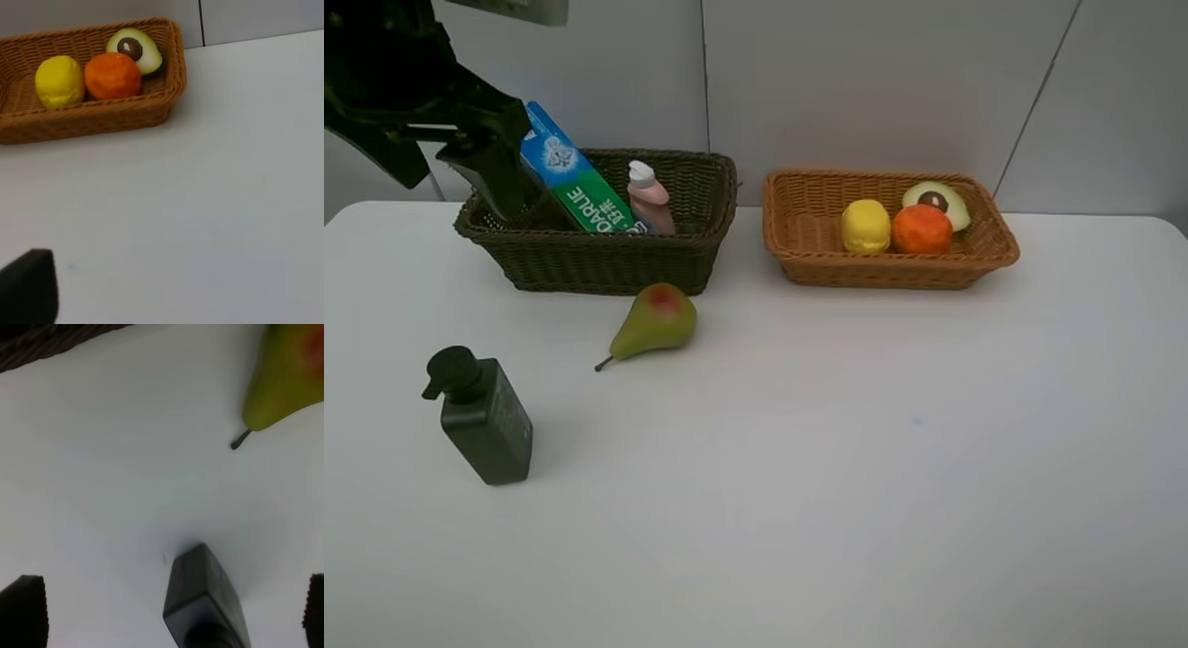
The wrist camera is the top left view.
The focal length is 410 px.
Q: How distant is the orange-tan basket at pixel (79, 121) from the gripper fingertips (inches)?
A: 17.0 inches
